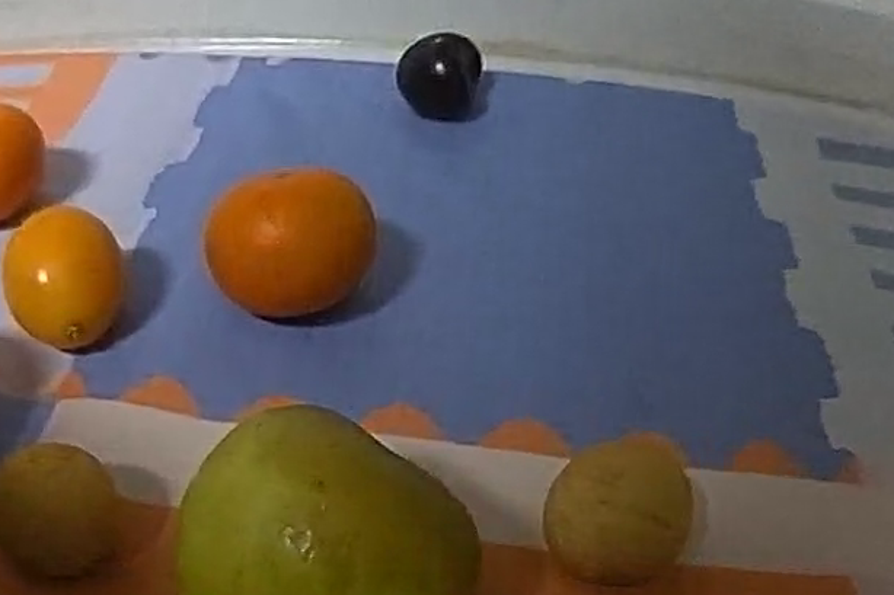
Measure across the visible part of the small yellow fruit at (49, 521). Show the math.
True size: about 2.6 cm
Endpoints: (49, 442), (49, 579)
Size in pixels = 579 - 442 = 137 px
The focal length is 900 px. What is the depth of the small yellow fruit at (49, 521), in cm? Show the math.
Distance = focal length * true size / size in pixels = 900 * 2.6 / 137 = 17.1 cm
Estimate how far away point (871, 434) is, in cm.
18.8
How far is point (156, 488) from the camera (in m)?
0.186
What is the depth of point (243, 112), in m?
0.299
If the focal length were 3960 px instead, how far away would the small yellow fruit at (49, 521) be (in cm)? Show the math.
Distance = focal length * true size / size in pixels = 3960 * 2.6 / 137 = 75.2 cm
